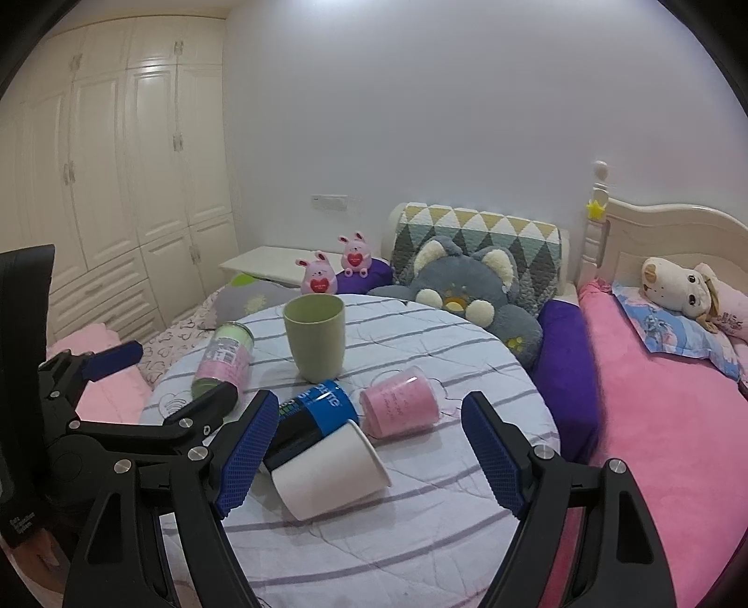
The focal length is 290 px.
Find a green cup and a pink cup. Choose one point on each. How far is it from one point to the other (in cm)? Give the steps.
Green cup: at (314, 337), depth ≈ 32.9 cm
Pink cup: at (402, 406), depth ≈ 27.1 cm
Offset in the image plane ≈ 11.5 cm
Depth offset = 32.9 − 27.1 = 5.8 cm
Straight-line distance = √(offset in the image plane² + depth offset²) = √(11.5² + 5.8²) = 12.9 cm
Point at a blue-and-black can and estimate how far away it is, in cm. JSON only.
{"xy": [311, 411], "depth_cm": 25.7}
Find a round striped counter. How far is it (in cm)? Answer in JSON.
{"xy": [421, 538], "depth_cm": 18.9}
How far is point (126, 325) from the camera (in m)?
1.35
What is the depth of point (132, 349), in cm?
16.2
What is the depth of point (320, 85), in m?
1.11
